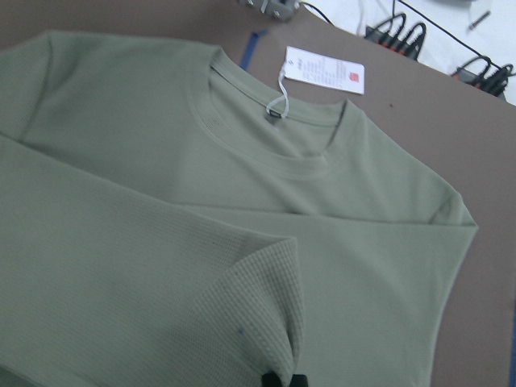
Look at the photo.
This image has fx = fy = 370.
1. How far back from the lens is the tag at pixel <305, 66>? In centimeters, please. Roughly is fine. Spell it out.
Forty-four centimetres.
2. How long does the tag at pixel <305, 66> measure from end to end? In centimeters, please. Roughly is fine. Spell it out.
Ten centimetres.
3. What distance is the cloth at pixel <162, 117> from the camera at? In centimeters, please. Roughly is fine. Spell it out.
Thirty-eight centimetres.
